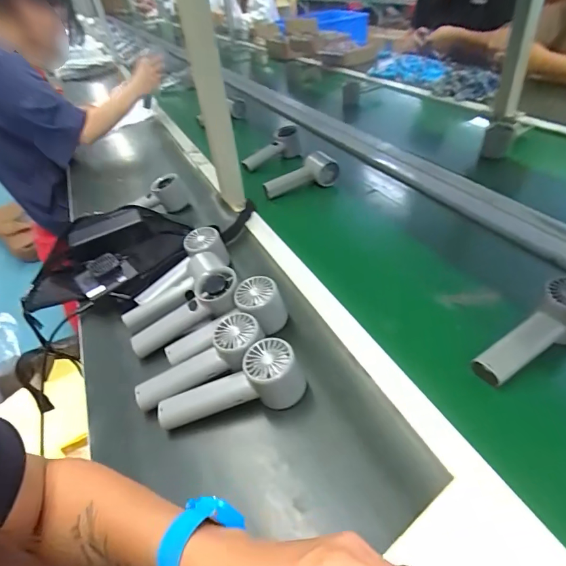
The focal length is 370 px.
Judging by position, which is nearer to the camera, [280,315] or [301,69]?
[280,315]

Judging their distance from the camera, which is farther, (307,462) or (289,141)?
(289,141)

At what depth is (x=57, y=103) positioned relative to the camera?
3.304 ft

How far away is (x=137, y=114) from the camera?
4.222ft

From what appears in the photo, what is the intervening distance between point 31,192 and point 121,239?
76.2 cm

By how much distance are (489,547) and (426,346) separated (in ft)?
0.68

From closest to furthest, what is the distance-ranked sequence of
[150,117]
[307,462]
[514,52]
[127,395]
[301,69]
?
1. [307,462]
2. [127,395]
3. [514,52]
4. [150,117]
5. [301,69]

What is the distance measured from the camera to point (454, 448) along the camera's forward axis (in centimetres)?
33.2

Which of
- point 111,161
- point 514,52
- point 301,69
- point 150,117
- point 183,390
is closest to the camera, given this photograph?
point 183,390

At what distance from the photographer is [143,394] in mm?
414

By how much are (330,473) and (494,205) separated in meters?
0.53

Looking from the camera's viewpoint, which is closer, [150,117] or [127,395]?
[127,395]

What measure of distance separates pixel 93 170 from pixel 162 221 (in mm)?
653

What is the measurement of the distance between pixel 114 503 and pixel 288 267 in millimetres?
379

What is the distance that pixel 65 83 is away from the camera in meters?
2.09

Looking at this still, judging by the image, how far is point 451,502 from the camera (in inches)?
11.98

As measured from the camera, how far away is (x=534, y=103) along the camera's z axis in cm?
102.0

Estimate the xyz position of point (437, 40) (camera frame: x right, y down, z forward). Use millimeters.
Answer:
(649, -1019, 1538)

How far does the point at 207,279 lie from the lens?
487mm

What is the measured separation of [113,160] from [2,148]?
0.32 meters

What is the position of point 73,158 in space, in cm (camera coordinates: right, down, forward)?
(-64.5, -38.5, 112.7)

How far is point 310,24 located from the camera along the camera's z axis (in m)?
1.76

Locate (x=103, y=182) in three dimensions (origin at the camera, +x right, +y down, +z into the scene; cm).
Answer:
(-55.6, -31.2, 113.5)
